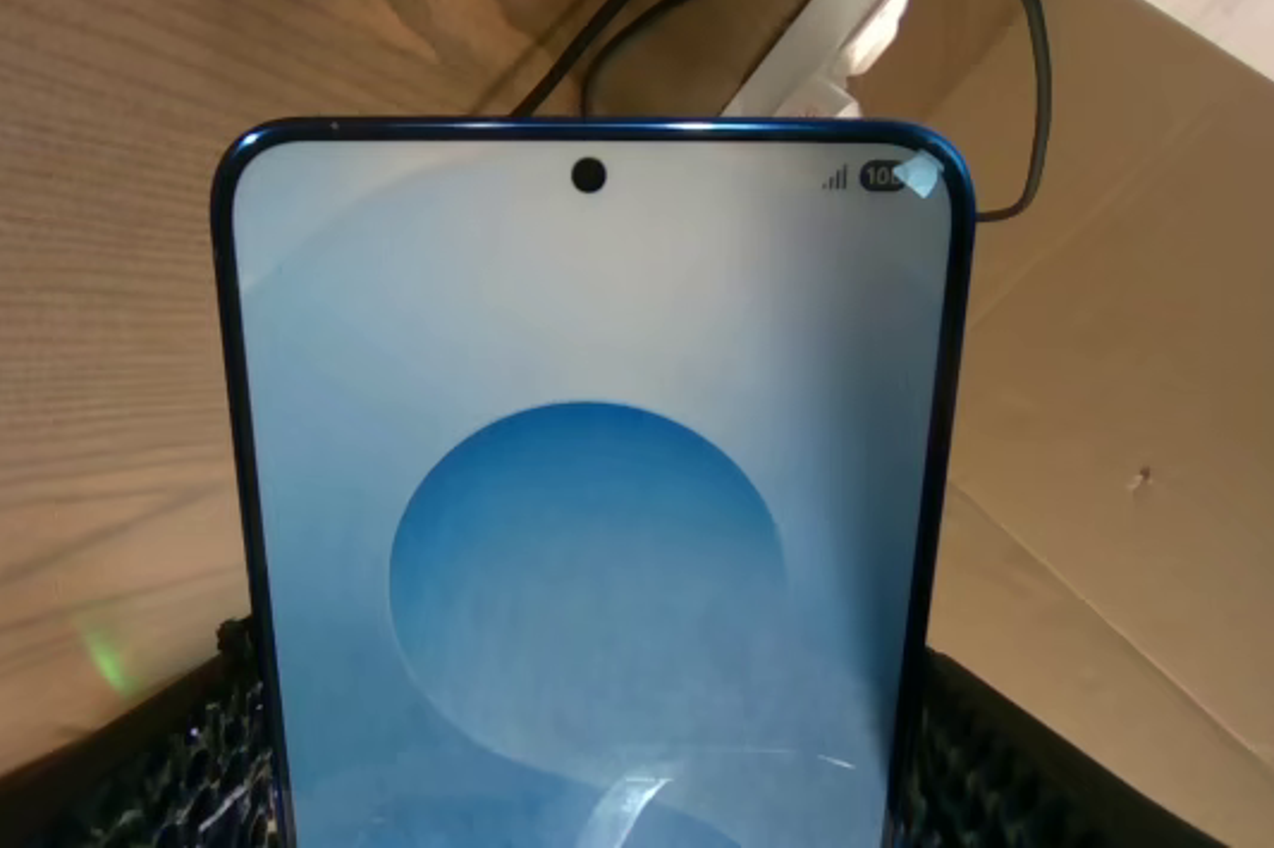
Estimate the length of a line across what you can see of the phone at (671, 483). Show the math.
True size ≈ 7.5 cm
Opposite edges: (240, 483), (942, 483)
Apparent size = 942 − 240 = 702 px
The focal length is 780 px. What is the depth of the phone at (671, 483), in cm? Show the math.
Distance = focal length × true size / apparent size = 780 × 7.5 / 702 = 8.3 cm
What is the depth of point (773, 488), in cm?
8.3
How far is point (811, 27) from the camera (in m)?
0.36
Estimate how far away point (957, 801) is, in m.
0.08
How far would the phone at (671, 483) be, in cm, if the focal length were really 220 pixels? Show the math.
Distance = focal length × true size / apparent size = 220 × 7.5 / 702 = 2.4 cm
